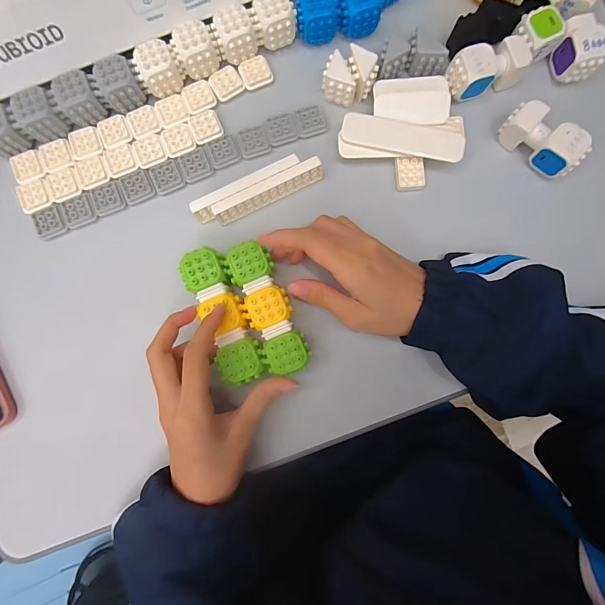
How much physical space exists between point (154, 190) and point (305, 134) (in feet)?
0.48

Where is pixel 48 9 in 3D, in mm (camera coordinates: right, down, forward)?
(-199, -230, 269)

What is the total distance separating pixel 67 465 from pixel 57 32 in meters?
0.38

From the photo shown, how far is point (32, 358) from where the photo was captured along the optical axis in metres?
0.32

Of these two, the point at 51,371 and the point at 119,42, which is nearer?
the point at 119,42

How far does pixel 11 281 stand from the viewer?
1.038 ft

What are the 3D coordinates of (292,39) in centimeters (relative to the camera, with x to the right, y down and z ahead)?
(-0.9, -24.4, 31.8)

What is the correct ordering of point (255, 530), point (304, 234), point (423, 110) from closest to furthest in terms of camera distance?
point (304, 234)
point (255, 530)
point (423, 110)

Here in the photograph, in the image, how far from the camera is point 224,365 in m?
0.27

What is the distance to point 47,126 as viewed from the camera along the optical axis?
300mm

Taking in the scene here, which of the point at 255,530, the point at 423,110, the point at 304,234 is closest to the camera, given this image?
the point at 304,234

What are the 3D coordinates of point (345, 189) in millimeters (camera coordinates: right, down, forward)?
(41, -107, 324)

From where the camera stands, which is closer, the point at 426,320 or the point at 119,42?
the point at 426,320

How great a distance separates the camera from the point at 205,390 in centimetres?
24.3

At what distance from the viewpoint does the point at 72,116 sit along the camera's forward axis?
0.990ft

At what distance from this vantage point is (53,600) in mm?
582

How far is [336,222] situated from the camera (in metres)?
0.28

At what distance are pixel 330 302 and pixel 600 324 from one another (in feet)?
0.68

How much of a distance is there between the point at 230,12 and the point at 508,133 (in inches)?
10.37

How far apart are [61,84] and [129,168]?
81 mm

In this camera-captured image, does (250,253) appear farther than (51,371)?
No

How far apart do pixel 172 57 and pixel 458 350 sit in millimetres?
340

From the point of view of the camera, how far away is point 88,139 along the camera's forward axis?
1.040ft
